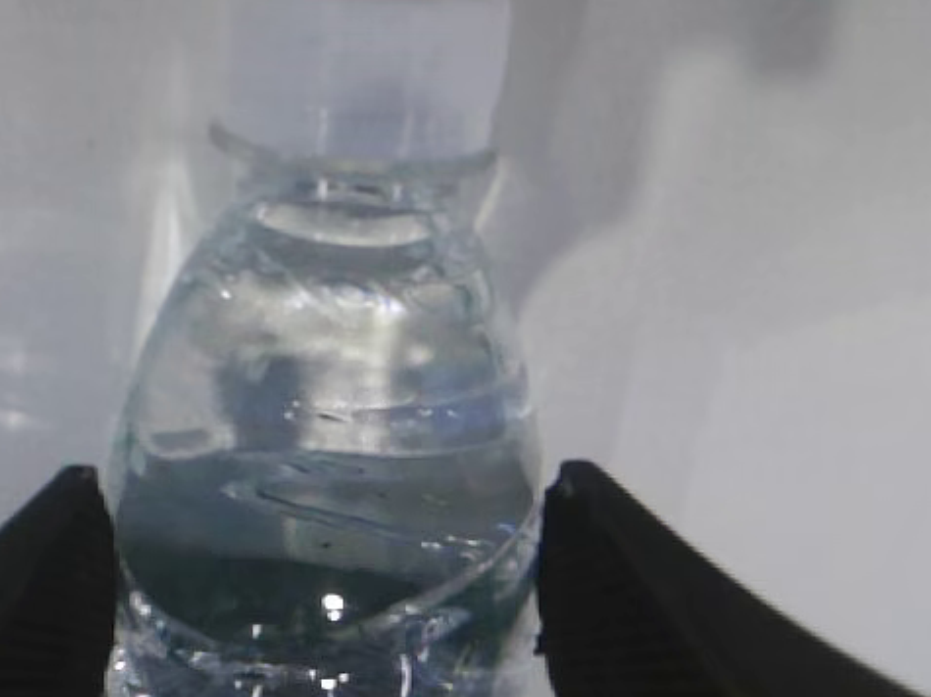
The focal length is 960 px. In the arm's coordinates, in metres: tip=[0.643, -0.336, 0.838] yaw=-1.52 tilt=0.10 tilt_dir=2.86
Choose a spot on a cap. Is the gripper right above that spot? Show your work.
Cap: at (363, 46)
Going straight down, the gripper lands at: (322, 490)
Gap right in the picture ≈ 0.005 m
Gap up in the picture ≈ 0.047 m
Picture right, in the arm's axes = (cos(yaw), sin(yaw)) = (cos(-1.52), sin(-1.52)) = (0.051, -0.999)
Picture up, in the arm's axes = (-sin(yaw), cos(yaw)) = (0.999, 0.051)
Move = gap right · picture right + gap up · picture up = 0.005 · (0.051, -0.999) + 0.047 · (0.999, 0.051) = (0.047, -0.003) m
Goal = tip + move = (0.643, -0.336) + (0.047, -0.003) = (0.690, -0.339) m
Distance to move = √(0.047² + (-0.003)²) = 0.047 m
Lined up (within 0.02 m)? 0.047 ≥ 0.02, so no
